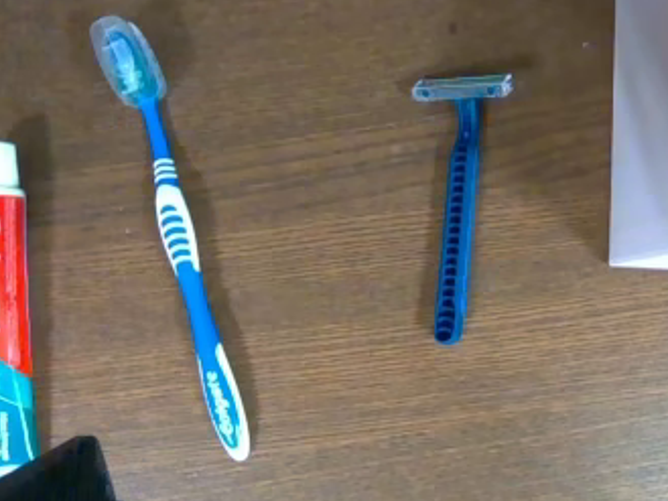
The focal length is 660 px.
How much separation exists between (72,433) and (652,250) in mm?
244

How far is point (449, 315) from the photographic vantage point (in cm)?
27.4

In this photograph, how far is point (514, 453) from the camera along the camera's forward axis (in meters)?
0.273

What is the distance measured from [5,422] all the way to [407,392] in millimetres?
159

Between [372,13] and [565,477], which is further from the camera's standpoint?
[372,13]

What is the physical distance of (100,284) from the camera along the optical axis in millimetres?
297

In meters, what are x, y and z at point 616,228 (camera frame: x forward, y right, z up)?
(0.268, 0.121, 0.009)

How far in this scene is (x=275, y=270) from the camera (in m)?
0.290

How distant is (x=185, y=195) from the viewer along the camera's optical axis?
297mm

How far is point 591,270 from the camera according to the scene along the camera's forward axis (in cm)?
27.6

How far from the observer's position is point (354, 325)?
28.5cm

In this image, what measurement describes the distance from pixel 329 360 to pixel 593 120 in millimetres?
157

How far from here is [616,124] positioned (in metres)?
0.275

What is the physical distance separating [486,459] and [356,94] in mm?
168

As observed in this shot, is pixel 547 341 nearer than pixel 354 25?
Yes

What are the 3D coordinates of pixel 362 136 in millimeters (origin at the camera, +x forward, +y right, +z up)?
(291, 13, 50)

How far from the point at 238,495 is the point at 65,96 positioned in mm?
187

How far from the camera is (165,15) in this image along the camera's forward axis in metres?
0.306

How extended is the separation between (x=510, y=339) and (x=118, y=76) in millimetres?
196

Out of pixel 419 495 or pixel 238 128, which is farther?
pixel 238 128

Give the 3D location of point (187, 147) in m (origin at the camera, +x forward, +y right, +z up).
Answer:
(0.299, -0.062, 0.045)
